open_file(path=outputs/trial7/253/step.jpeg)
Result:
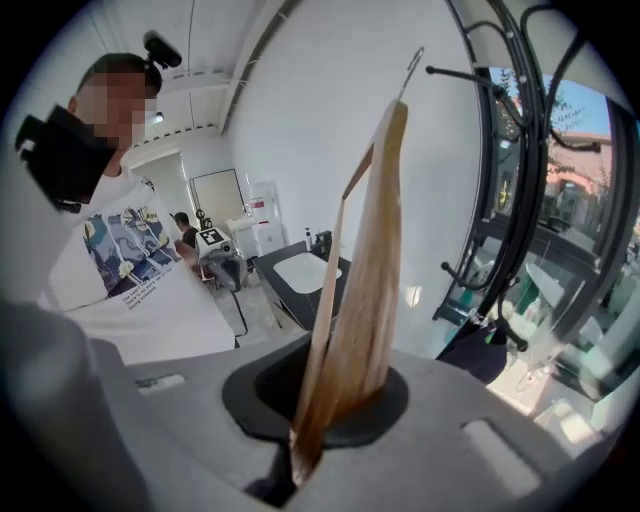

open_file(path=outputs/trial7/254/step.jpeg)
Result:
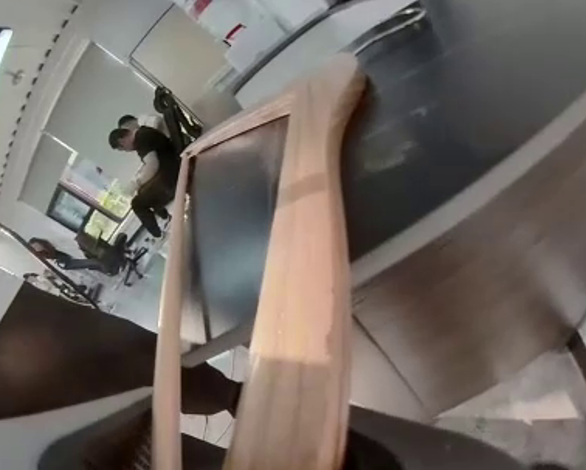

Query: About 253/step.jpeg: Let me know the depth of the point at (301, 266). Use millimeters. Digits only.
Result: 968
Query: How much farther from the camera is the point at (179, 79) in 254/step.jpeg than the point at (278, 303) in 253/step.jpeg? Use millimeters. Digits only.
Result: 1798
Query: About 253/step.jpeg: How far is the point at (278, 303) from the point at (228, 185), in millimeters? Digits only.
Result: 3307
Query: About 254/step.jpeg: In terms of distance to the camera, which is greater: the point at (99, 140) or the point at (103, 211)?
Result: point at (103, 211)
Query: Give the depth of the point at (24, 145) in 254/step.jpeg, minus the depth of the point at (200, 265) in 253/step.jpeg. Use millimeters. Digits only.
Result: 1789
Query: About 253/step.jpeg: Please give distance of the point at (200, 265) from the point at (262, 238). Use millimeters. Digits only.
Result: 1325
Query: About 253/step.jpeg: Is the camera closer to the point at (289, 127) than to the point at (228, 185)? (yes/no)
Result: Yes
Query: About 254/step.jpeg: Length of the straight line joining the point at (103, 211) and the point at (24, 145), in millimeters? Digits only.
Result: 1842
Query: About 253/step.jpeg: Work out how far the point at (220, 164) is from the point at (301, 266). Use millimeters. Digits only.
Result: 3416
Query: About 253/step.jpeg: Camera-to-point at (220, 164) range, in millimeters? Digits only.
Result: 2676
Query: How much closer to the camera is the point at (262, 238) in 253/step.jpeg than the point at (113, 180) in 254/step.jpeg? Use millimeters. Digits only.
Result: 1424
